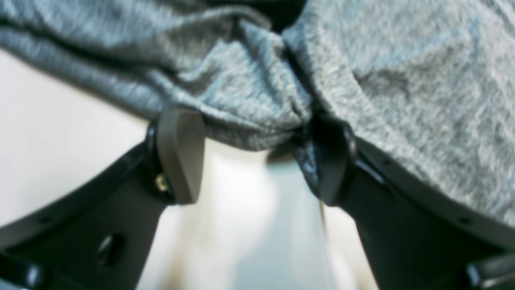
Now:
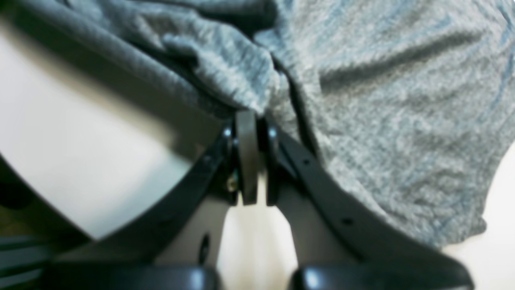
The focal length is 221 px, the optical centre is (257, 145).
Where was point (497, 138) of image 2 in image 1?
out of view
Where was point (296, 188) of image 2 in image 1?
on the gripper
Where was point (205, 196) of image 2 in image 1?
on the gripper
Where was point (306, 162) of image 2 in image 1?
on the gripper
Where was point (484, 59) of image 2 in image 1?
out of view
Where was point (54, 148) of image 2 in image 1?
out of view
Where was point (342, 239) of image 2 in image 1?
on the gripper
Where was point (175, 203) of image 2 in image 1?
on the gripper
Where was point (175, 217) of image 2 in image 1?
on the gripper
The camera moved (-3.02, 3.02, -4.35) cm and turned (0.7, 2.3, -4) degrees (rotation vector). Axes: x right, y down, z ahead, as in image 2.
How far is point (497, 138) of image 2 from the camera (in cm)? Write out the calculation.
Same point in image 1: out of view, so can't triangulate
Depth ≈ 16.6 cm
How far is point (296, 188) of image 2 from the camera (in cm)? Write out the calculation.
Same point in image 1: it moves with the camera, so can't triangulate
Depth ≈ 7.6 cm
